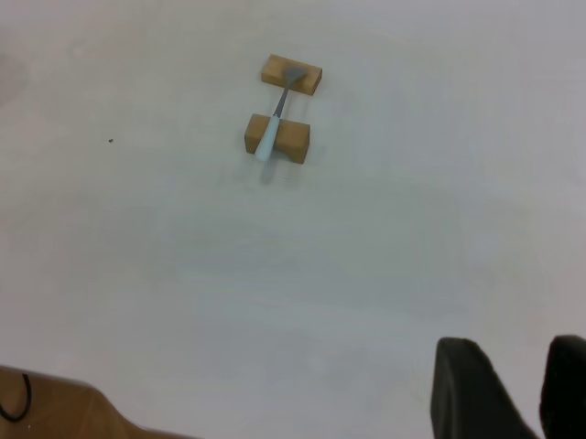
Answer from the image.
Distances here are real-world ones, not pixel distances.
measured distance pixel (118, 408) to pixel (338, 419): 17.5 centimeters
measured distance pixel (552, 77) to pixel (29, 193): 56.6 centimeters
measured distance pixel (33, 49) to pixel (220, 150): 26.5 centimeters
